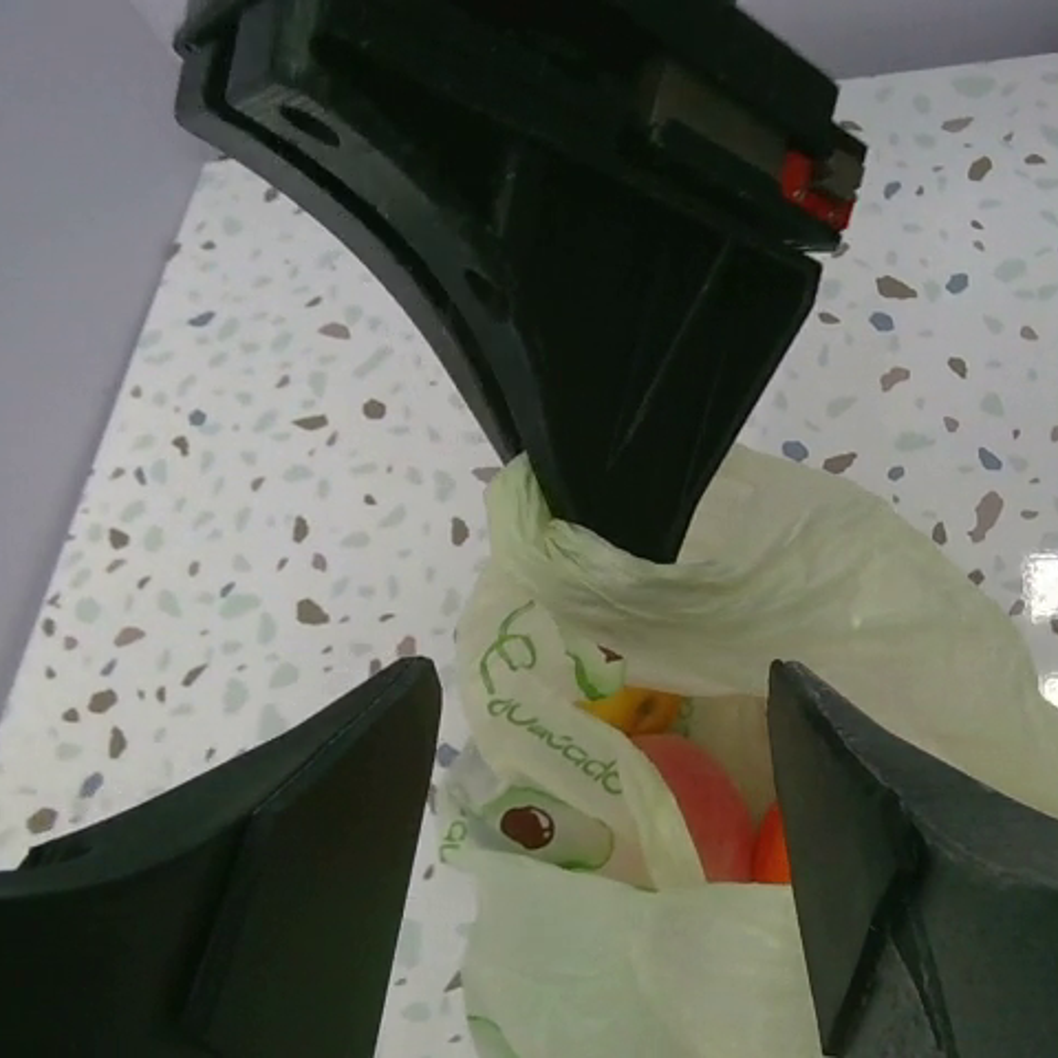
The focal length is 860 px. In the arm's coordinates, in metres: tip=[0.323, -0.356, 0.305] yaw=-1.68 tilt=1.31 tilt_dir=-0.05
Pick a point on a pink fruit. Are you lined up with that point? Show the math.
Pink fruit: at (708, 799)
Where the gripper would land if lowered vertically: (747, 839)
Gap right in the picture: about -0.014 m
Gap up in the picture: about 0.014 m
Picture right, in the arm's axes = (cos(yaw), sin(yaw)) = (cos(-1.68), sin(-1.68)) = (-0.109, -0.994)
Picture up, in the arm's axes = (-sin(yaw), cos(yaw)) = (0.994, -0.109)
Move = gap right * picture right + gap up * picture up = -0.014 * (-0.109, -0.994) + 0.014 * (0.994, -0.109) = (0.015, 0.012) m
New position = tip + move = (0.323, -0.356) + (0.015, 0.012) = (0.338, -0.344) m
Length of the move = sqrt(0.015^2 + 0.012^2) = 0.019 m
Lined up (within 0.02 m)? 0.019 < 0.02, so yes
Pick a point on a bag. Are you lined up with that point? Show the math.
Bag: at (605, 953)
Where the gripper would land if lowered vertically: (747, 839)
Gap right in the picture: about -0.042 m
Gap up in the picture: about -0.043 m
Picture right, in the arm's axes = (cos(yaw), sin(yaw)) = (cos(-1.68), sin(-1.68)) = (-0.109, -0.994)
Picture up, in the arm's axes = (-sin(yaw), cos(yaw)) = (0.994, -0.109)
Move = gap right * picture right + gap up * picture up = -0.042 * (-0.109, -0.994) + (-0.043) * (0.994, -0.109) = (-0.038, 0.046) m
New position = tip + move = (0.323, -0.356) + (-0.038, 0.046) = (0.285, -0.310) m
Length of the move = sqrt((-0.038)^2 + 0.046^2) = 0.060 m
Lined up (within 0.02 m)? 0.060 >= 0.02, so no
